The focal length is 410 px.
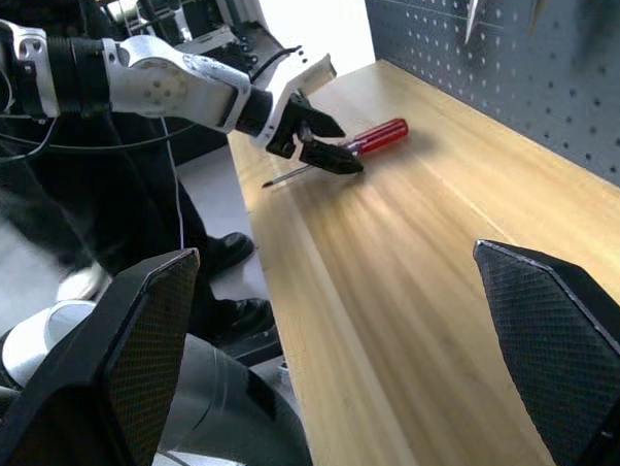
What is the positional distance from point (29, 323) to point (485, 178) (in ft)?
1.377

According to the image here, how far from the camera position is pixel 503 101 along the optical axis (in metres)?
0.435

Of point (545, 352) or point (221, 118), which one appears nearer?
point (545, 352)

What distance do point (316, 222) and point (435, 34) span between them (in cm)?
29.1

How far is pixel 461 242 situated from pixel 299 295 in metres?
0.145

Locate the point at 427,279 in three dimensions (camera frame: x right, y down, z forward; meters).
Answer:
(0.094, 0.037, 0.325)

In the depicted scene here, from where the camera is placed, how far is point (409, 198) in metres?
0.409

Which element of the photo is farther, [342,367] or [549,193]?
[549,193]

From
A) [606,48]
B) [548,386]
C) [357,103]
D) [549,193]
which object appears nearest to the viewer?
[548,386]

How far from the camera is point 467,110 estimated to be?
499 millimetres

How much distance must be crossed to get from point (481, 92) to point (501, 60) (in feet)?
0.199

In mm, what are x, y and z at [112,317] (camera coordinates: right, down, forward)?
(-32, 14, 66)

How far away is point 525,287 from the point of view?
8.2cm

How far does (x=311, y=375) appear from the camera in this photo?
0.960ft

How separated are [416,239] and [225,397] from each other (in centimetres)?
23.2

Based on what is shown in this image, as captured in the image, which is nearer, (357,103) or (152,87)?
(152,87)

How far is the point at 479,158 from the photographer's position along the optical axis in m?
0.422

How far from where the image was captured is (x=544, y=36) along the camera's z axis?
1.108ft

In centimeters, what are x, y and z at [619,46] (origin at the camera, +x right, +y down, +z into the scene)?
(21.0, -12.6, 27.9)

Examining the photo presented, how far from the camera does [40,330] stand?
0.304m

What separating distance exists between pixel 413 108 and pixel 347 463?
17.55 inches

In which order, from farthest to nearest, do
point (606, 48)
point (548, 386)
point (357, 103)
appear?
point (357, 103) > point (606, 48) > point (548, 386)

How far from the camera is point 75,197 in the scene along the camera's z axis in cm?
80.7
